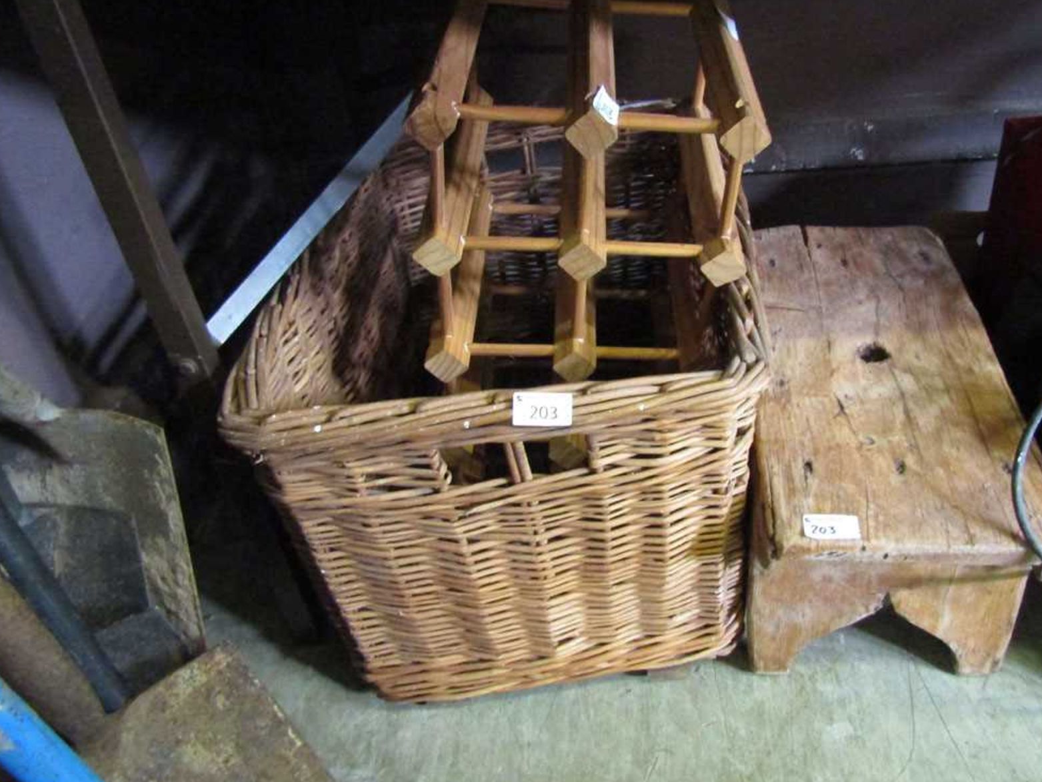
Measure the width of the wicker basket from the image. A rough figure will do.
I'd say 18 inches.
Looking at this photo, what's the depth of the basket rim? A rough figure will do.
About 34 inches from the camera.
